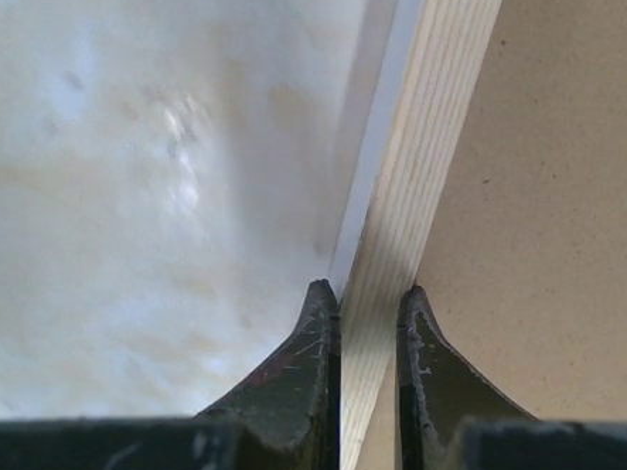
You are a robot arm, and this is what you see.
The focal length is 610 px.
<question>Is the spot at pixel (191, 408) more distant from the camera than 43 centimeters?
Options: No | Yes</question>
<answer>No</answer>
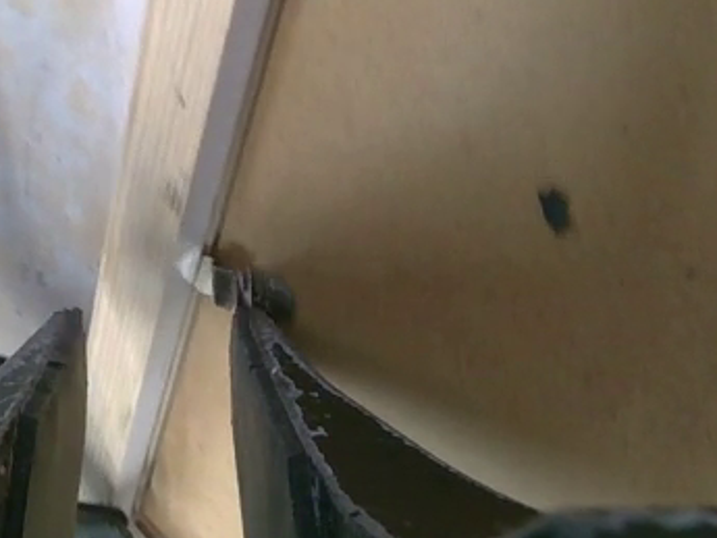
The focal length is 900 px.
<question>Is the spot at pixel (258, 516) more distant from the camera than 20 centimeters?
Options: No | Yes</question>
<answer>No</answer>
